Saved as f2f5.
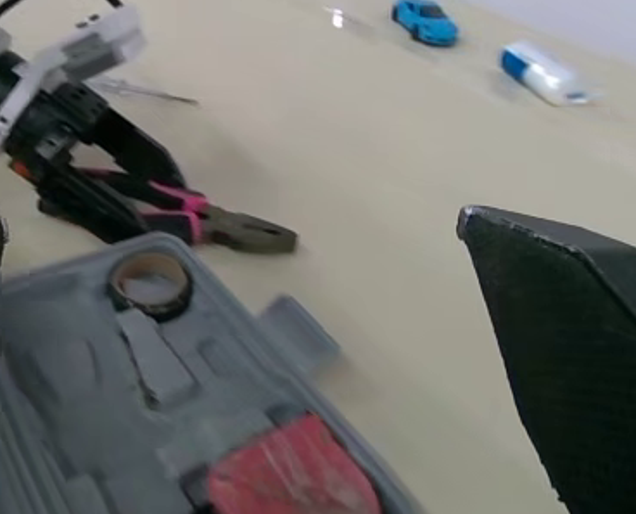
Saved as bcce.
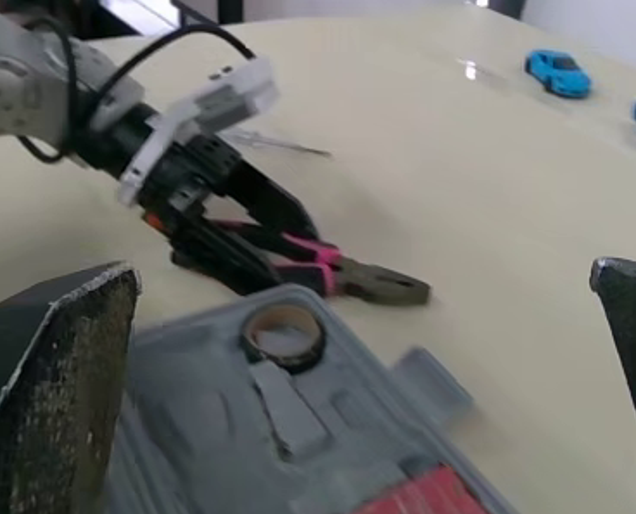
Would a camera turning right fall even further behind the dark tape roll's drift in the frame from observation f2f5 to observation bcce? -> No.
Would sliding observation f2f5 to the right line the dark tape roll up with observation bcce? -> Yes.
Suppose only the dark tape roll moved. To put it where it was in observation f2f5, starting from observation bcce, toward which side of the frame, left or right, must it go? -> Left.
